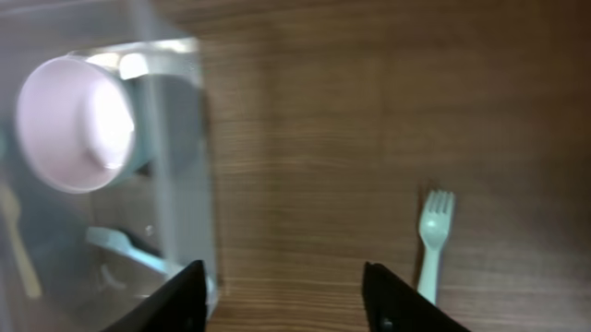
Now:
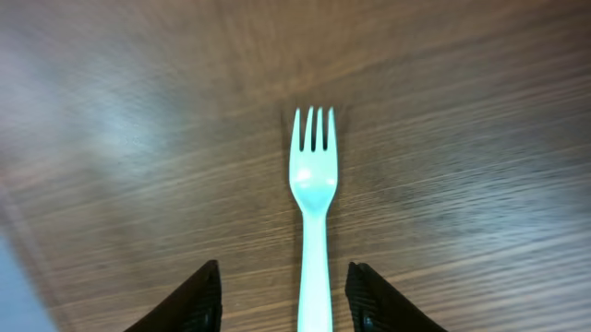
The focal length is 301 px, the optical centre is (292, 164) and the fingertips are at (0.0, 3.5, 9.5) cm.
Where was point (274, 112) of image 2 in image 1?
[415, 184]
